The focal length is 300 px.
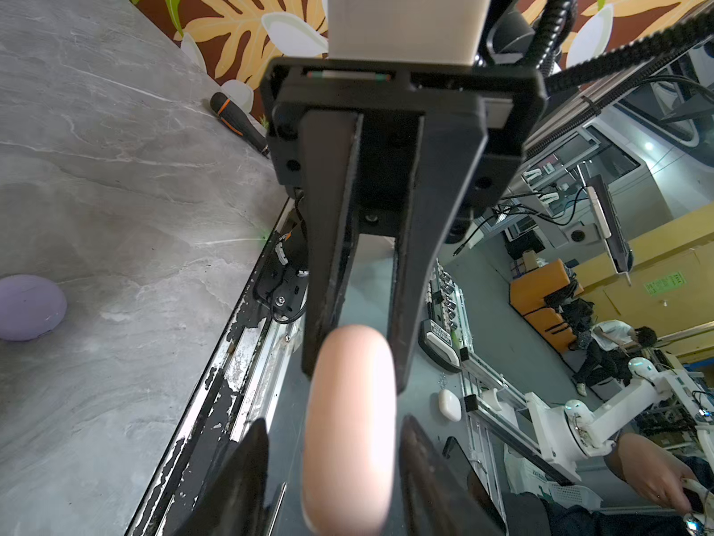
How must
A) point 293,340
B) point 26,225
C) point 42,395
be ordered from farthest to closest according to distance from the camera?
point 293,340
point 26,225
point 42,395

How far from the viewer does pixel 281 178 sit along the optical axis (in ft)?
0.462

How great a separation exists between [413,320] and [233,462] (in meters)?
0.058

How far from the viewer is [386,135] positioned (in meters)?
0.108

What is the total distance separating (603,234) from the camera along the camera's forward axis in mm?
501

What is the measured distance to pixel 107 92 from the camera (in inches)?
14.59

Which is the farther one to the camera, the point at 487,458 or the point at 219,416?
the point at 487,458

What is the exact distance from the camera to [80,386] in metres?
0.229

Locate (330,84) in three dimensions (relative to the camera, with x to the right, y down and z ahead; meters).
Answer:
(-0.010, -0.061, 0.106)

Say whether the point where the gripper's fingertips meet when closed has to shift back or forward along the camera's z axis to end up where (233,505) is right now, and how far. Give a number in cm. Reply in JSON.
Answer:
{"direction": "back", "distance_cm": 3.3}

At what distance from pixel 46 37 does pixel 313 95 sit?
0.490 metres

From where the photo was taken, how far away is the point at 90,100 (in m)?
0.347

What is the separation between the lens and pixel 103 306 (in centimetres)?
26.4

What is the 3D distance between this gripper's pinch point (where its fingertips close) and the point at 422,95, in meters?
0.107

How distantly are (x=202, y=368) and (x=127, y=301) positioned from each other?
0.097m

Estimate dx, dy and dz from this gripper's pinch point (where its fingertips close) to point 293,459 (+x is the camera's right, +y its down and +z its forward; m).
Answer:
(-0.065, 0.150, 0.237)

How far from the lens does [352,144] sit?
0.099m

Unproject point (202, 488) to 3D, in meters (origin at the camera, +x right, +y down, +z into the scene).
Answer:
(-0.139, 0.185, 0.260)

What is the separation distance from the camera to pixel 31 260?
24.0 centimetres

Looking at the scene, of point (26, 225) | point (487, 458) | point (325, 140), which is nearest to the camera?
point (325, 140)

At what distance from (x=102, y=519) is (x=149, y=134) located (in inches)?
15.77

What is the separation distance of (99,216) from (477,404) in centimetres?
68.9

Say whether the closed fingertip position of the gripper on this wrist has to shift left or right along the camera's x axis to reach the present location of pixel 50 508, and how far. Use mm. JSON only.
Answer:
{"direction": "left", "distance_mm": 204}

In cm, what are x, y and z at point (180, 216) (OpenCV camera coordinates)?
(-22.6, -6.2, 36.7)

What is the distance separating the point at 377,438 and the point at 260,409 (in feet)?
1.012

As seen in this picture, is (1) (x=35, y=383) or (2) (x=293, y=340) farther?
(2) (x=293, y=340)

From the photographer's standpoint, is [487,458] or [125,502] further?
[487,458]
